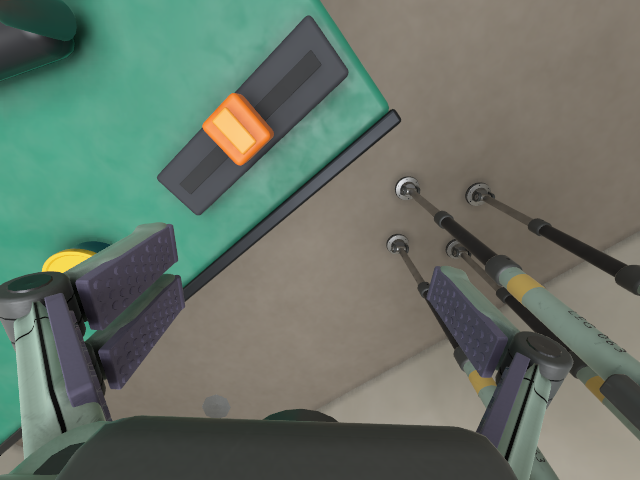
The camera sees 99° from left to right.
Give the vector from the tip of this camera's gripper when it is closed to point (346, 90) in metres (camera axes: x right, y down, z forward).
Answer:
(0.037, -0.192, 0.189)

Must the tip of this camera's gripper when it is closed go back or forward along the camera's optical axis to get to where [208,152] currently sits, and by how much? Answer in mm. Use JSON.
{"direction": "forward", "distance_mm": 198}

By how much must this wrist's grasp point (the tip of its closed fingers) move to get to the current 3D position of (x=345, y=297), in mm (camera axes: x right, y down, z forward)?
(132, 268, 1218)

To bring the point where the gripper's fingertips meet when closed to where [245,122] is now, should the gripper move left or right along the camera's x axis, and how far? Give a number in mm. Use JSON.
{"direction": "left", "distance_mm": 70}

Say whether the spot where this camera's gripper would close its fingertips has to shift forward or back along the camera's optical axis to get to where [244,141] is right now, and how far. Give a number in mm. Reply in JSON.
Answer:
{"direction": "forward", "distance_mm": 149}

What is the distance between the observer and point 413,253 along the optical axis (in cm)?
124.8

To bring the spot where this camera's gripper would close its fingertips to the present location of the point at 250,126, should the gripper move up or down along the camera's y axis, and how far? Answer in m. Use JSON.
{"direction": "up", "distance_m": 0.134}

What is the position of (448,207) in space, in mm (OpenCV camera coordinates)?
(545, -138, 1157)

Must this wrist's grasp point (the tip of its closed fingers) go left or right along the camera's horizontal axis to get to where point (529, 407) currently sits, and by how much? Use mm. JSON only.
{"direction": "right", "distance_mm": 58}

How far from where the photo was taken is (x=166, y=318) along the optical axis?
0.120 metres

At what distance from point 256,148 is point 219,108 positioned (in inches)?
2.00

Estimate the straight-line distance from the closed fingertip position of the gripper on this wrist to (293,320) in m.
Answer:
1.344

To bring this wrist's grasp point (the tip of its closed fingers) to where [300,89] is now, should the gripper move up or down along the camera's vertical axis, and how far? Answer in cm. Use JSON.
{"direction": "up", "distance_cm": 18.3}

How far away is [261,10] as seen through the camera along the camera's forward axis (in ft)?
0.946

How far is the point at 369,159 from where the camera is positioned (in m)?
1.072

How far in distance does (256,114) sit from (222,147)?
1.97 inches

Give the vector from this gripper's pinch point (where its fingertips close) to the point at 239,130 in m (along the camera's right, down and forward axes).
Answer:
(-0.076, -0.128, 0.145)

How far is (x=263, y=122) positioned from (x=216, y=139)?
5.3cm

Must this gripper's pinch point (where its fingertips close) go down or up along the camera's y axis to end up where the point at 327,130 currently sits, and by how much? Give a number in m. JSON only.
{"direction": "up", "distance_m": 0.153}

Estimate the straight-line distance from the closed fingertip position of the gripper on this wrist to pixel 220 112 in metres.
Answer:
0.220
